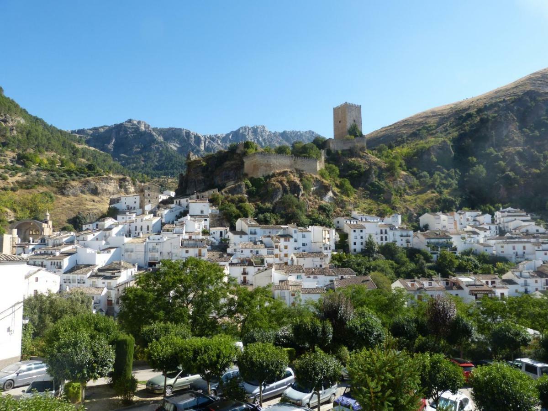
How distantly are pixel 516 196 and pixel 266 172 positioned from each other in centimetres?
5043

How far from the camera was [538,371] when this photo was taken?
625 inches

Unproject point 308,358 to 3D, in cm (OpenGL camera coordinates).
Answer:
(113, -502, -1293)

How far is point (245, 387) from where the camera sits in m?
14.4

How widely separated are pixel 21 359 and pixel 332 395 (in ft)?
46.8

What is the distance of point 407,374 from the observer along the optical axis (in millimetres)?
10414

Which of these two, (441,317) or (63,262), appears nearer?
(441,317)

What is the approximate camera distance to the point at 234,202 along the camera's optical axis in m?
60.9

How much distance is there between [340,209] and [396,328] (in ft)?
163

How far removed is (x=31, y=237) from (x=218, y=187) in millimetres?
30290

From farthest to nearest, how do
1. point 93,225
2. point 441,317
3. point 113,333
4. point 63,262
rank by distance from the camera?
point 93,225, point 63,262, point 441,317, point 113,333

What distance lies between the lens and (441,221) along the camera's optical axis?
213 feet

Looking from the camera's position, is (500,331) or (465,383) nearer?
(465,383)

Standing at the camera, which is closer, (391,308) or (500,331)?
(500,331)

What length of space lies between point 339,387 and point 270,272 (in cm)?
2248

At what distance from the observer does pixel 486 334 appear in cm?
2162

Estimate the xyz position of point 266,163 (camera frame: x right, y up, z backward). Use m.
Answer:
(-1.41, 7.43, -69.12)

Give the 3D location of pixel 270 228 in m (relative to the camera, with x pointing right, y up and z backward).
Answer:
(-0.45, -3.00, -52.19)

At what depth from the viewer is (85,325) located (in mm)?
14969

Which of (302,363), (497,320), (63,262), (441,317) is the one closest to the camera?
(302,363)

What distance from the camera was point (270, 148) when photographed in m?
76.8

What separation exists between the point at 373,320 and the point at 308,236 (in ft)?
117

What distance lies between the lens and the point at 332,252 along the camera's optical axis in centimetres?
5356
